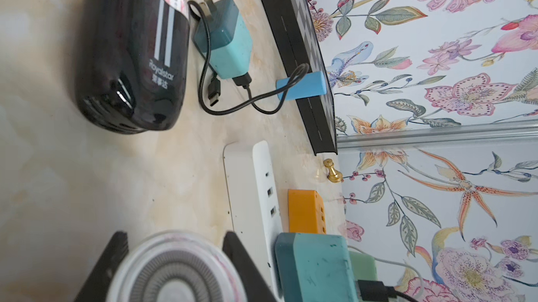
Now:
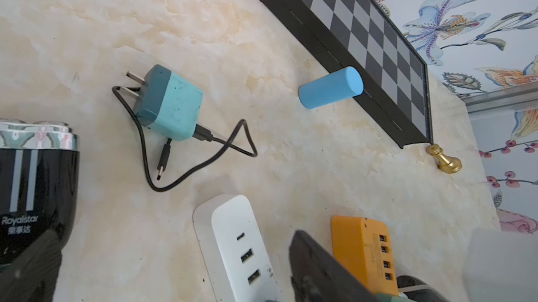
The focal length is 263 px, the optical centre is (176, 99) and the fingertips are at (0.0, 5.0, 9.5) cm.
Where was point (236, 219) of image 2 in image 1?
[265, 158]
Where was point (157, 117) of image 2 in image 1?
[231, 42]
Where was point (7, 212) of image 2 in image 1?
[153, 57]
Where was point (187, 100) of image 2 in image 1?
[246, 40]
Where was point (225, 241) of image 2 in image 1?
[259, 174]
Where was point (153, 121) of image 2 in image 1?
[225, 45]
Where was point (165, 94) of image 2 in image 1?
[236, 25]
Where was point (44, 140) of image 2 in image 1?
[175, 3]
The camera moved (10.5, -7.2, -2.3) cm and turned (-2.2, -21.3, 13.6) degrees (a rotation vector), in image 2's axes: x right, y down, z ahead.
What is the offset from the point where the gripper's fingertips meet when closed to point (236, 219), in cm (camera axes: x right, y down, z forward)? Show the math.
Match in image 1: (265, 158)
Lens distortion: small
Without the rotation = (265, 158) rotated by (2.2, 21.3, -13.6) degrees = (409, 119)
Parallax in x = 409 - 236 = 173 px
Pixels from centre = 409 - 176 = 233 px
Depth = (focal length × move right - pixels from centre × move ahead) / parallax = (263 × 10.5 - 233 × (-2.3)) / 173 = (2761.5 - (-535.9)) / 173 = 3297.4 / 173 = 19.1 cm
Right of the camera ≈ 4.4 cm
Down from the camera ≈ 8.2 cm
Offset = (right, down, depth) - fingertips = (4.4, 8.2, 19.1) - (0.0, 5.0, 9.5) = (4.4, 3.2, 9.6) cm
If I closed now, would that point be between the fingertips? no
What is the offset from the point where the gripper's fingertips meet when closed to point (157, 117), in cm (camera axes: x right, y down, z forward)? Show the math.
Match in image 1: (231, 42)
Lens distortion: small
Without the rotation = (231, 42) rotated by (2.2, 21.3, -13.6) degrees = (327, -5)
Parallax in x = 327 - 157 = 170 px
Pixels from centre = 327 - 176 = 151 px
Depth = (focal length × move right - pixels from centre × move ahead) / parallax = (263 × 10.5 - 151 × (-2.3)) / 170 = (2761.5 - (-347.3)) / 170 = 3108.8 / 170 = 18.3 cm
Right of the camera = (x - centre x) × depth / focal length = (157 - 176) × 18.3 / 263 = -1.3 cm
Down from the camera = (y - centre y) × depth / focal length = (117 - 99) × 18.3 / 263 = 1.3 cm
Offset = (right, down, depth) - fingertips = (-1.3, 1.3, 18.3) - (0.0, 5.0, 9.5) = (-1.3, -3.7, 8.8) cm
If I closed now, would that point be between the fingertips? no
